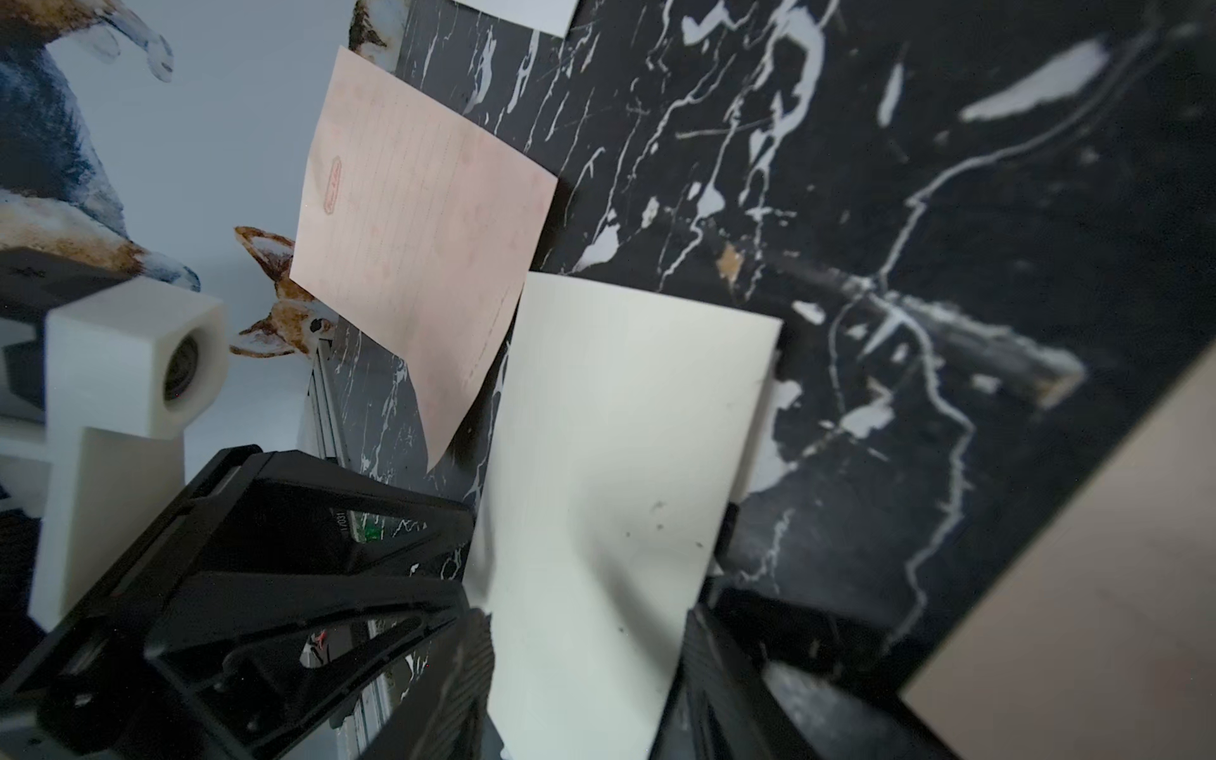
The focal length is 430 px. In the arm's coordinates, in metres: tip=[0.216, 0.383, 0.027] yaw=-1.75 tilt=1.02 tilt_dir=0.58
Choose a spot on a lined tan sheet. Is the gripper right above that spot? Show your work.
Lined tan sheet: at (424, 204)
Spot straight below the gripper: (644, 612)
Gap right in the image ≈ -0.143 m
Gap up in the image ≈ 0.168 m
Image right, in the arm's axes = (cos(yaw), sin(yaw)) = (cos(-1.75), sin(-1.75)) = (-0.178, -0.984)
Image up, in the arm's axes = (-sin(yaw), cos(yaw)) = (0.984, -0.178)
Move = gap right × image right + gap up × image up = -0.143 × (-0.178, -0.984) + 0.168 × (0.984, -0.178) = (0.191, 0.111) m
Goal = tip + move = (0.216, 0.383) + (0.191, 0.111) = (0.407, 0.494) m
Length of the move = √(0.191² + 0.111²) = 0.221 m
Lined up (within 0.02 m)? 0.221 ≥ 0.02, so no
